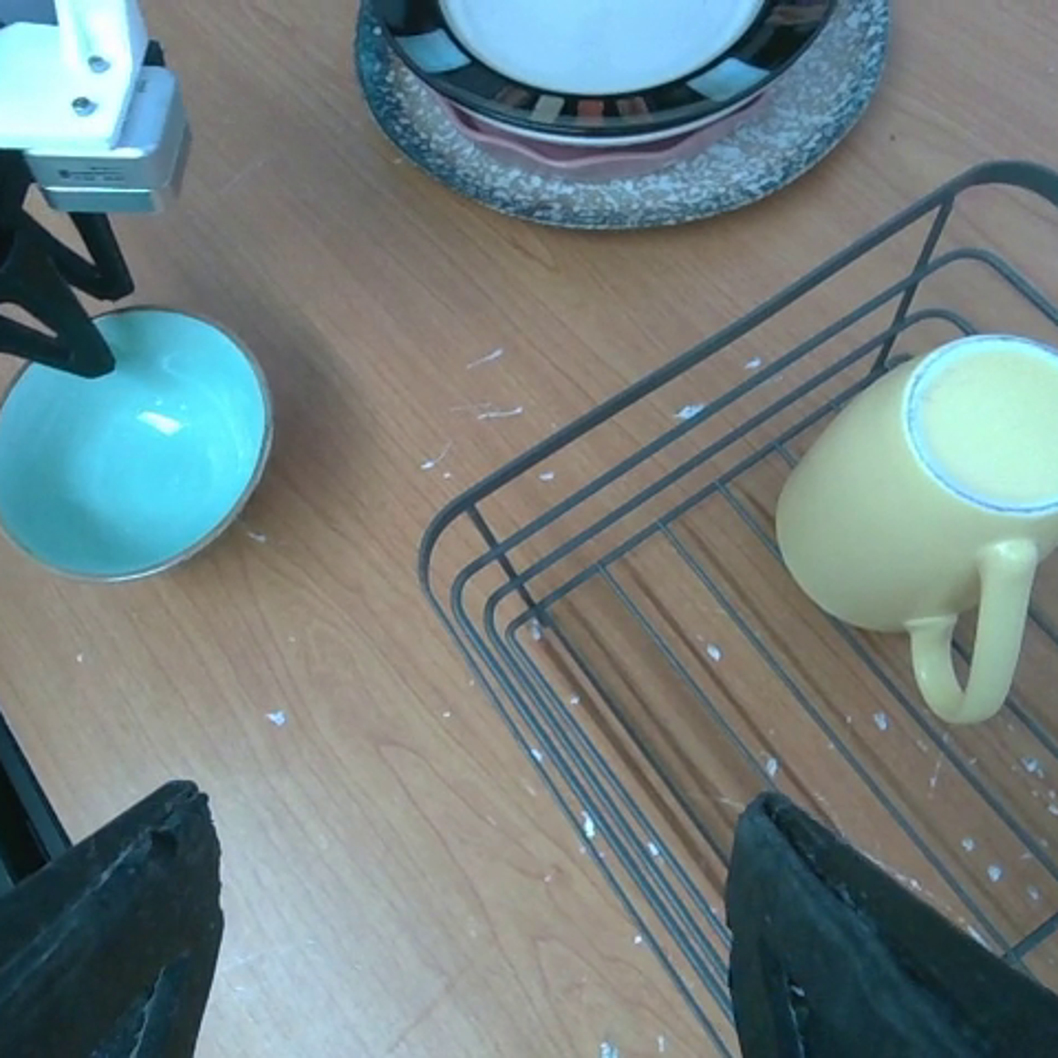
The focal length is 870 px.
### How wide does the hand have to open to take the yellow mug @ (922, 512)?
A: 8 cm B: 33 cm C: 13 cm D: 20 cm
A

### Can you tell me which is farther away, the pale mint-green bowl @ (120, 472) or the yellow mug @ (922, 512)?
A: the pale mint-green bowl B: the yellow mug
A

### Who is nearer to the camera, the speckled grey-rimmed plate @ (814, 104) or the black dish rack @ (613, 596)?
A: the speckled grey-rimmed plate B: the black dish rack
B

